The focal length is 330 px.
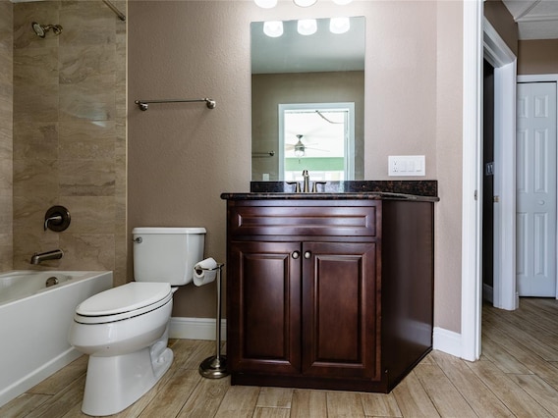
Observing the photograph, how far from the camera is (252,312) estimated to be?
1445mm

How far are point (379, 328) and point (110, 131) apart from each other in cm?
192

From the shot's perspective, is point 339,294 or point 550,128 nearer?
point 339,294

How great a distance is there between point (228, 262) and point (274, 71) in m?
1.22

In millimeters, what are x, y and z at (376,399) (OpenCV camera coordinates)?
(405, 789, 1358)

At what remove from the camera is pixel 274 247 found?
4.70 ft

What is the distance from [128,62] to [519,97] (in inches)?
119

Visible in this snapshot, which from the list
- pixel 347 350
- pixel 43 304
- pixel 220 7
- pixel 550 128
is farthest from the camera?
pixel 550 128

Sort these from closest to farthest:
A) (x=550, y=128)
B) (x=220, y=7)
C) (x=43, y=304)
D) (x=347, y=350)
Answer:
(x=347, y=350) < (x=43, y=304) < (x=220, y=7) < (x=550, y=128)

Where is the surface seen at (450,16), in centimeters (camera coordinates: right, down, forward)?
(94, -106, 179)

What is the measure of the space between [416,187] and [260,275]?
104 cm

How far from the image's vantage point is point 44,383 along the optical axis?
1.58 meters

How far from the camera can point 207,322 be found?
2054 millimetres

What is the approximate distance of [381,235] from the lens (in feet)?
4.46

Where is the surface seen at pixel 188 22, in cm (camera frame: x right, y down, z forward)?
(-55, -114, 206)

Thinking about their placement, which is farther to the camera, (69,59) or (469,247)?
(69,59)

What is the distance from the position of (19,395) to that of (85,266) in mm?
817

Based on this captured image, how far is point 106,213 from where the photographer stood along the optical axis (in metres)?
2.13

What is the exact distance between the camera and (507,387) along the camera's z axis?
143 centimetres

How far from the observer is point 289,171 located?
2007mm

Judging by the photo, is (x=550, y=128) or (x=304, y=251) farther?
(x=550, y=128)

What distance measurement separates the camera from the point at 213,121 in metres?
2.05

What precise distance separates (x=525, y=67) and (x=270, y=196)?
2758mm
